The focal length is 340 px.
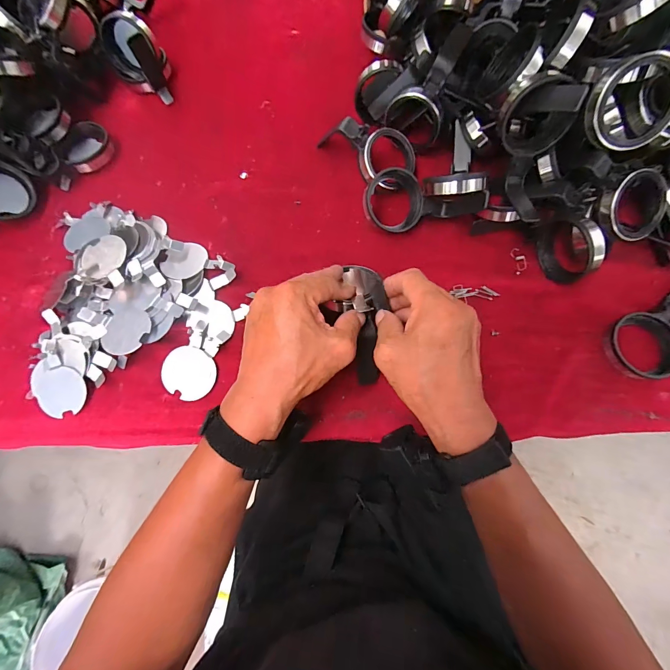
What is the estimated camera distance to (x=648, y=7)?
0.293 m

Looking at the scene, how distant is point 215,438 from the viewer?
27.6cm

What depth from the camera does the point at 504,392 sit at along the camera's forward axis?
0.375m

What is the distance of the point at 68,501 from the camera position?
106.0 centimetres

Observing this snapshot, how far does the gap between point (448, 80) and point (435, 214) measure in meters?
0.154

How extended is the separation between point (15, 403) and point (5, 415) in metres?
0.017

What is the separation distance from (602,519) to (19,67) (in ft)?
5.343

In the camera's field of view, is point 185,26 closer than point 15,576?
Yes

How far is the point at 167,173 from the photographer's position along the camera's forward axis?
1.508ft

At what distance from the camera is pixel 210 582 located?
27.0 centimetres

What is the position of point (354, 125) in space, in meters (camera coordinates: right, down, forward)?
(0.024, -0.252, 0.410)

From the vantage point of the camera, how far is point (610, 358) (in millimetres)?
367

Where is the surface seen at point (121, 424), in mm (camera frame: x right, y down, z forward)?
(-234, 98, 374)

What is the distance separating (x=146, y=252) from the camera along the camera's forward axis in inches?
16.11

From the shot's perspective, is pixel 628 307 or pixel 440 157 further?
pixel 440 157

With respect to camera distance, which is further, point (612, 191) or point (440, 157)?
point (440, 157)

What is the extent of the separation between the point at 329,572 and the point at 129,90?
0.698 m

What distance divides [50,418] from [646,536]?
58.24 inches

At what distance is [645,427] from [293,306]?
0.394 metres

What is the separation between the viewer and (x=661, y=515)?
100.3cm

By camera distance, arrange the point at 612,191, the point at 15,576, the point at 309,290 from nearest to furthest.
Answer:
the point at 309,290 < the point at 612,191 < the point at 15,576

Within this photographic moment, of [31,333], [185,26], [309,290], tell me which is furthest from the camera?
[185,26]

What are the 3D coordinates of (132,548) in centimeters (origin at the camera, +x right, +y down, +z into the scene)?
(-15.9, 16.8, 26.7)
